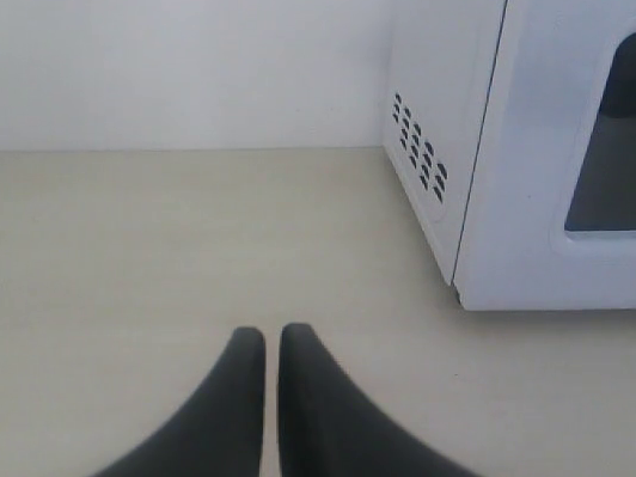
From the fingertips, how far forward (along the gripper axis) is the microwave at pixel <529, 140>? No need to be exact. -> 139mm.
How far must the arm move sideways so the gripper is aligned with the microwave at pixel <529, 140>? No need to be exact. -> Right 102mm.
To center the gripper's aim on the microwave at pixel <529, 140>, which vertical direction in the camera picture? -> Up.
